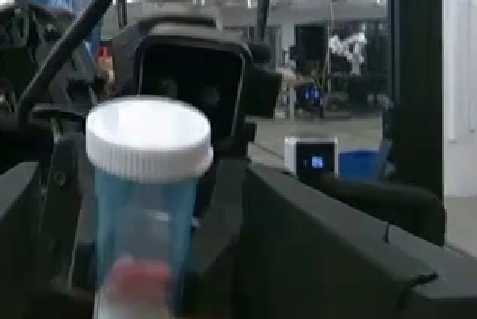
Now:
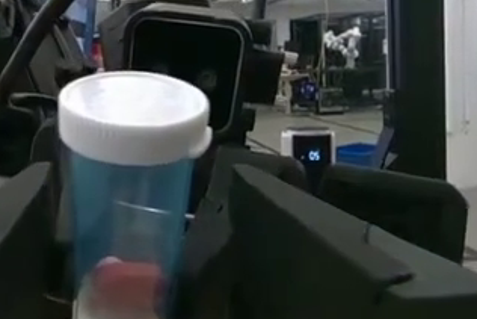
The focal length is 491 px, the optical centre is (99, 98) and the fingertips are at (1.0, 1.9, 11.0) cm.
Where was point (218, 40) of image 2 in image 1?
[221, 61]
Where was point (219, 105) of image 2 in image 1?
[221, 120]
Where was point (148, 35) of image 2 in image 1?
[157, 55]
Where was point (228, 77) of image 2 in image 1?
[230, 96]
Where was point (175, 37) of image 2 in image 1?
[182, 57]
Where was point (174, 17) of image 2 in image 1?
[181, 40]
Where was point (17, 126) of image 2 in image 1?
[40, 140]
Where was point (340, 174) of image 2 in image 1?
[331, 187]
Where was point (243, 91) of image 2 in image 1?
[244, 108]
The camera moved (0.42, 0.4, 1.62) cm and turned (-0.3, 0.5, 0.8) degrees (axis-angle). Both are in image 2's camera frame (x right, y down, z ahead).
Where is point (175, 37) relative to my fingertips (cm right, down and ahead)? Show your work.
Same point in image 1: (182, 57)
Lens distortion: small, but there's too little parallax to triangulate reliably
Depth ~ 18.7 cm
Right of the camera = (x - centre x) * depth / focal length = (175 - 99) * 18.7 / 491 = 2.9 cm
Down from the camera = (y - centre y) * depth / focal length = (37 - 98) * 18.7 / 491 = -2.3 cm
From the fingertips = (right, down, depth) - fingertips = (2.9, -2.3, 18.7) - (1.0, 1.9, 11.0) = (1.9, -4.2, 7.7) cm
If I closed now, would that point be between the fingertips? no
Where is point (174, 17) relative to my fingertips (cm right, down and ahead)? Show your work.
Same point in image 1: (181, 40)
Lens distortion: small, but there's too little parallax to triangulate reliably
Depth ~ 18.5 cm
Right of the camera = (x - centre x) * depth / focal length = (174 - 99) * 18.5 / 491 = 2.8 cm
Down from the camera = (y - centre y) * depth / focal length = (17 - 98) * 18.5 / 491 = -3.1 cm
From the fingertips = (right, down, depth) - fingertips = (2.8, -3.1, 18.5) - (1.0, 1.9, 11.0) = (1.8, -5.0, 7.5) cm
If I closed now, would that point be between the fingertips? no
